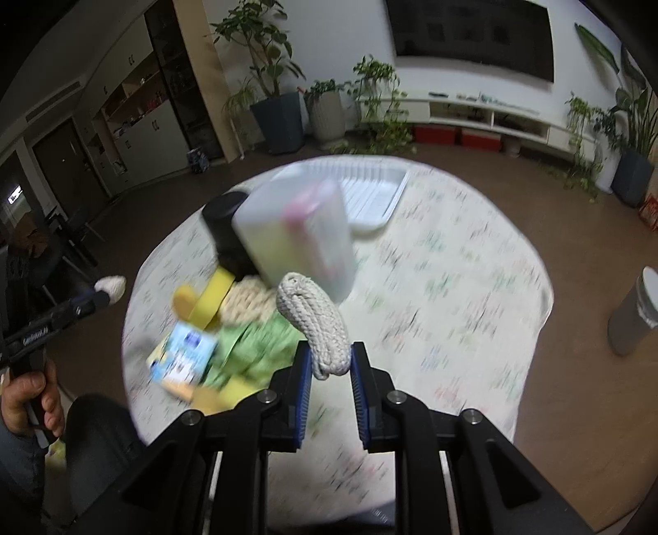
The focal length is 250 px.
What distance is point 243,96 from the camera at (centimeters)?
Approx. 167.3 centimeters.
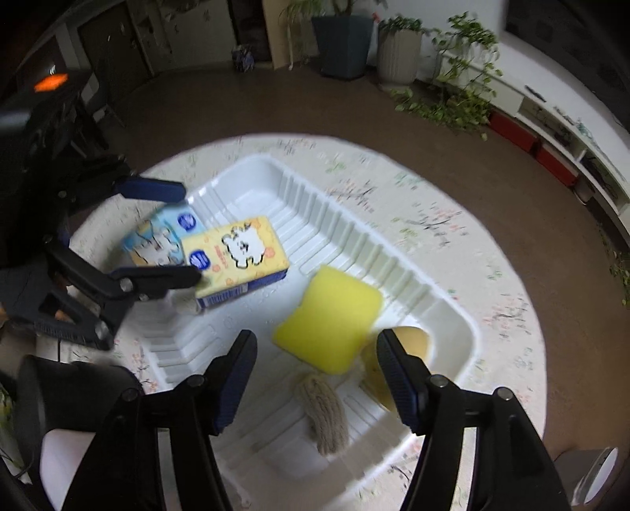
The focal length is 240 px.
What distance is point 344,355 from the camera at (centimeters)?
Approx. 14.4 centimeters.
